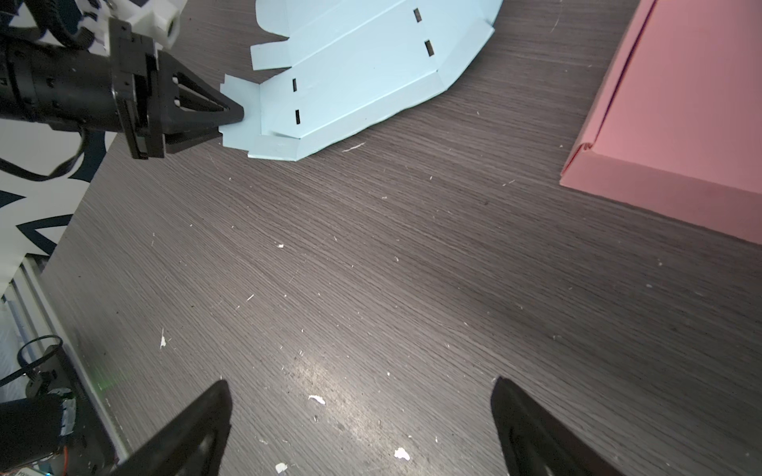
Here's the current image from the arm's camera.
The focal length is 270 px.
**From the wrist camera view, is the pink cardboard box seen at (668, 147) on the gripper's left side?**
no

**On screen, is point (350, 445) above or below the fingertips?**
below

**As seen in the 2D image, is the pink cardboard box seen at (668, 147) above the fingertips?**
yes

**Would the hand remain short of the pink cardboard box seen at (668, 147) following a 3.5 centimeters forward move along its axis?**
yes

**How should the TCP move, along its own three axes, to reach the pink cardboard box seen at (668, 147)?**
right by 15.4 centimeters, up by 6.6 centimeters and forward by 8.1 centimeters

